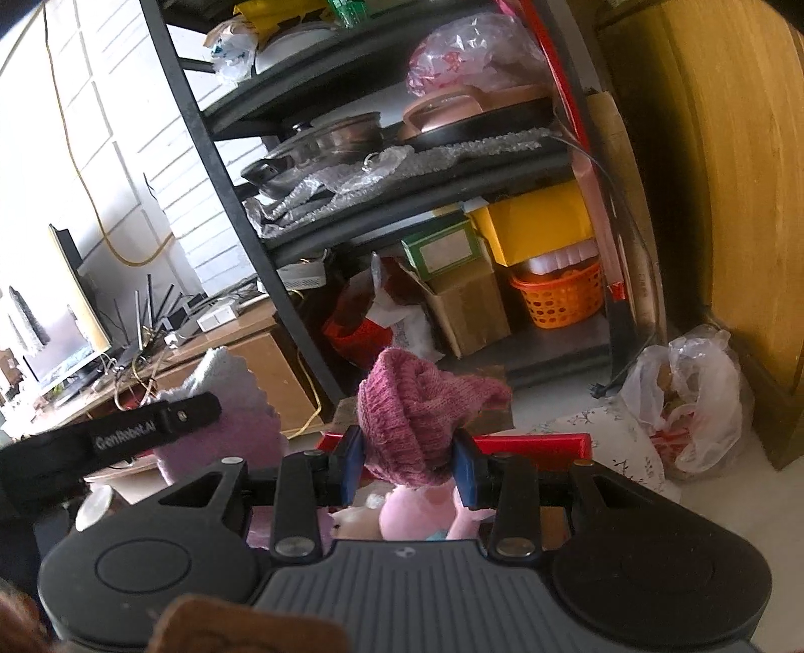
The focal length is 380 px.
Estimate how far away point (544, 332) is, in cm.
74.0
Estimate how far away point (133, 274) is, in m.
1.00
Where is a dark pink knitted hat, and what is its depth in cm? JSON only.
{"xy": [411, 404], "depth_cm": 12.5}
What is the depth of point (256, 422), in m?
0.23
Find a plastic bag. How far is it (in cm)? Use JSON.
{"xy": [487, 50], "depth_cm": 37.5}
